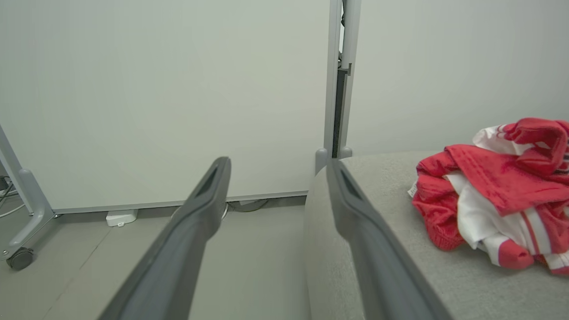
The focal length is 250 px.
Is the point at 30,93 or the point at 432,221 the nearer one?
the point at 432,221

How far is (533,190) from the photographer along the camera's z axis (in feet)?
0.71

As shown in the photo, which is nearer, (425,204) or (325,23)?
(425,204)

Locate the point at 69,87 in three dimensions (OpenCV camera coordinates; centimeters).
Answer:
(-58.0, -19.5, 62.0)

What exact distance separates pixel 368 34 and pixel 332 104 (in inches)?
8.01

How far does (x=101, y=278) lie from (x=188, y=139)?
0.45m

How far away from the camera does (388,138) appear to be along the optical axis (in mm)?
789

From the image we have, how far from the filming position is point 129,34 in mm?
576

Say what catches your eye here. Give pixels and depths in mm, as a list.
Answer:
- seat (441, 283): 241 mm
- clothing (506, 194): 222 mm

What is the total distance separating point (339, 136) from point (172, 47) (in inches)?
21.12

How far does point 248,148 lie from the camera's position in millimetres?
756

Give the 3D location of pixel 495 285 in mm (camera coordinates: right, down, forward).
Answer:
(204, 122, 231)

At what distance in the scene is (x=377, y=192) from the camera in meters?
0.38

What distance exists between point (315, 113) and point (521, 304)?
59.1 centimetres

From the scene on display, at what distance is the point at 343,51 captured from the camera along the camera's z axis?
0.65 m

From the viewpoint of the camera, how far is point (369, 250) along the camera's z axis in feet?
0.23

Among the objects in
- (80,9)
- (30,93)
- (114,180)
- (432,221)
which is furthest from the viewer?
(114,180)

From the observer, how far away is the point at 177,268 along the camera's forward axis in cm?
6.2
